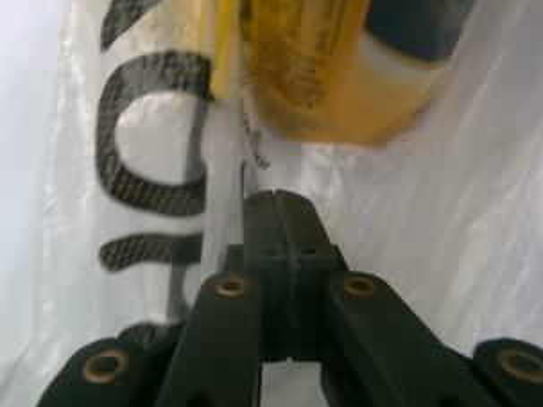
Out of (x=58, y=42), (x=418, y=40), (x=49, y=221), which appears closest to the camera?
(x=418, y=40)

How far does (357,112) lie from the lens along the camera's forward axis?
0.327ft

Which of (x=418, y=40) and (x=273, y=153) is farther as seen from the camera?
(x=273, y=153)

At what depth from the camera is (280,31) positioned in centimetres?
8.3

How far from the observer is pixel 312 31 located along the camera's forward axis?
0.255ft

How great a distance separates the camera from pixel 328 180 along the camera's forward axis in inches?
4.54

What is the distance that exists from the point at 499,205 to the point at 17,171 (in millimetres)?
149

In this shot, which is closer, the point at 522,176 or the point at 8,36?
the point at 522,176

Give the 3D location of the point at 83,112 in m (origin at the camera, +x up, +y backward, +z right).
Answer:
(0.030, -0.120, -0.061)

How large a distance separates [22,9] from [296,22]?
5.15 inches

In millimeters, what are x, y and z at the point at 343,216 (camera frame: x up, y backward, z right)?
(-4, -113, 20)

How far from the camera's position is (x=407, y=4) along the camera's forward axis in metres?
0.07

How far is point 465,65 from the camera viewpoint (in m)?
0.13

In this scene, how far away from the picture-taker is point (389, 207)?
0.374 feet

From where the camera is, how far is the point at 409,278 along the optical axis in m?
0.11

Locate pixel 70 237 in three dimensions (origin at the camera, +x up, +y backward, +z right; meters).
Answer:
(-0.010, -0.107, -0.058)

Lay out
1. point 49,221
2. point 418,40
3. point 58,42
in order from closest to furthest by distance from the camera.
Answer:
1. point 418,40
2. point 49,221
3. point 58,42

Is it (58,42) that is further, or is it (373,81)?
(58,42)

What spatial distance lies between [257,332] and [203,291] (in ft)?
0.05

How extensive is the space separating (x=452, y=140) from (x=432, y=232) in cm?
2.9

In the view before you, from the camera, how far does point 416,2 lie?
0.07 metres

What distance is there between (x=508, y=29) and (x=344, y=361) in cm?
11.7

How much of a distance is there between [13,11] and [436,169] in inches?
6.60
